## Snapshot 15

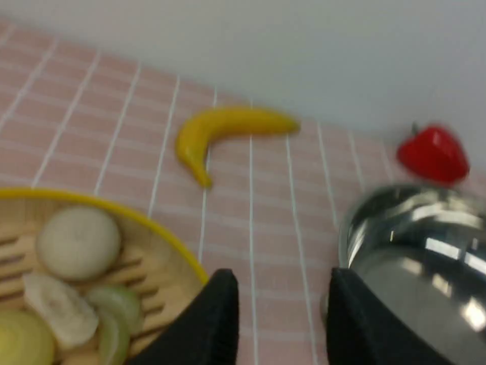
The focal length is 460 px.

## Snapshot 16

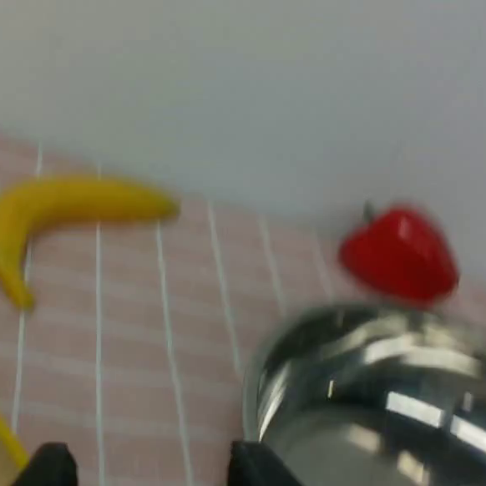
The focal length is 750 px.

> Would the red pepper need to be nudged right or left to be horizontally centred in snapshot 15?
Left
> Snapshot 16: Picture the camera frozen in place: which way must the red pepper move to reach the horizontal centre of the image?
Left
